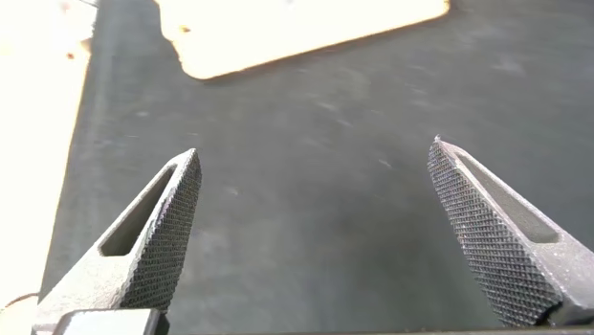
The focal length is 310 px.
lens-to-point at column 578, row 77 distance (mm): 372
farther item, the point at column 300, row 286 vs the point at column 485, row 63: point at column 485, row 63
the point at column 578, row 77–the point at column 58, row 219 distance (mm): 647
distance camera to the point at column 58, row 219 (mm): 366
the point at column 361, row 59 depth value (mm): 431
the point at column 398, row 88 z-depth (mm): 395
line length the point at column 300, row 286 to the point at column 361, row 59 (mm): 311
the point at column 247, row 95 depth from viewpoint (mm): 427
